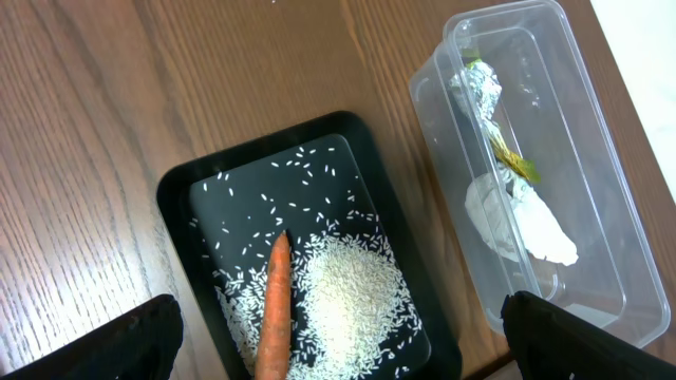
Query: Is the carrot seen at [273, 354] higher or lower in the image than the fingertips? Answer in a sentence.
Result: In the image, the carrot seen at [273, 354] appears lower than the fingertips.
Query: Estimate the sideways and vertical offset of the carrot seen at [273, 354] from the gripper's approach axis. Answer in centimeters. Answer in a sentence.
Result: To center the carrot seen at [273, 354] on the tool axis, the gripper moves 5.5 centimeters left and 17.4 centimeters down.
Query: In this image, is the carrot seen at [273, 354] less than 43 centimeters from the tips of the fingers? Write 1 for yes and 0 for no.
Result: 1
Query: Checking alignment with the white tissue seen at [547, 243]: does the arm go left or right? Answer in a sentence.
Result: The lateral correction needed for the white tissue seen at [547, 243] is to the right.
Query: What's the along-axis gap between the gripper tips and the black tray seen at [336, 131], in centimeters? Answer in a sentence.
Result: To be level with the black tray seen at [336, 131], the gripper must still advance 25.5 centimeters.
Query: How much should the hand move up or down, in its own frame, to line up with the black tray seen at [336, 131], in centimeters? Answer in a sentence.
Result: The up/down move of the end effector in its own frame that lines it up with the black tray seen at [336, 131] is 2.4 centimeters down.
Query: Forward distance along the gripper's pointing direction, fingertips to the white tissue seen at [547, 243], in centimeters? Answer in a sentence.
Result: Depth-wise, along the approach, the white tissue seen at [547, 243] lies in front of the fingers by 21.5 centimeters.
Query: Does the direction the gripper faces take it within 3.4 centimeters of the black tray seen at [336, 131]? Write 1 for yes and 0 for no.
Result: 1
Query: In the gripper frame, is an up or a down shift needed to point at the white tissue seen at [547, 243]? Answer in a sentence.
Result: To aim directly at the white tissue seen at [547, 243], the end effector must shift, in its own frame, down.
